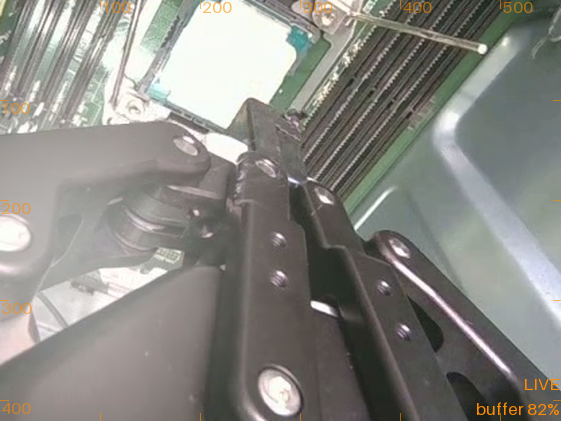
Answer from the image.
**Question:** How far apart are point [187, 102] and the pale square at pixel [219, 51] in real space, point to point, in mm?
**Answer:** 25

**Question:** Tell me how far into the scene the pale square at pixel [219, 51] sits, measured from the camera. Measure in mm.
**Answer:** 196

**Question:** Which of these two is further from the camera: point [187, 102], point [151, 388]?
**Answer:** point [187, 102]

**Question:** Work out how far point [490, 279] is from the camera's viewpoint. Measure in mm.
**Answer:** 182

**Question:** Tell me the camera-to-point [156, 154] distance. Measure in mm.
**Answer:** 100

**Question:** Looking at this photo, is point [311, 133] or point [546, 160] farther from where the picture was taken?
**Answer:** point [311, 133]

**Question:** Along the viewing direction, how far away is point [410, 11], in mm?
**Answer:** 203

